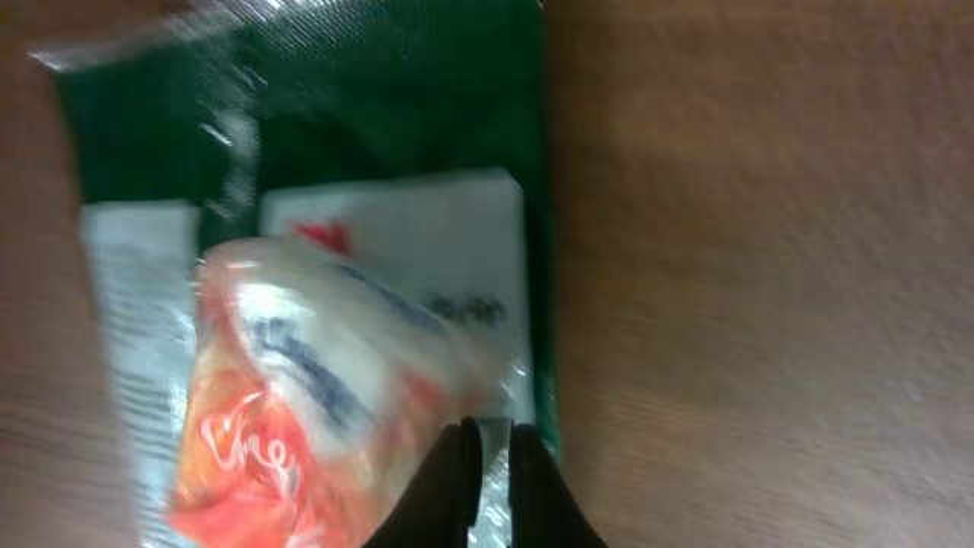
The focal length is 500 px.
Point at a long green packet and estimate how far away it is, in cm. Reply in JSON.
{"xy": [276, 116], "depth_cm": 12.4}
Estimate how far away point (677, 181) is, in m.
0.102
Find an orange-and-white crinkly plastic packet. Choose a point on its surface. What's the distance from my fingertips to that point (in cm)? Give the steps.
Where the fingertips would meet: pixel (481, 453), depth ≈ 9.5 cm
Orange-and-white crinkly plastic packet: pixel (337, 373), depth ≈ 10.3 cm
Ahead = object depth − fingertip depth = 10.3 − 9.5 = 0.8 cm
Right of the fingertips ≈ -3.0 cm
Down from the fingertips ≈ -1.4 cm
Distance = √(ahead² + right² + down²) = √(0.8² + (-3.0)² + (-1.4)²) = 3.4 cm
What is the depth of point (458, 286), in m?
0.112
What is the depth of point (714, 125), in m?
0.098
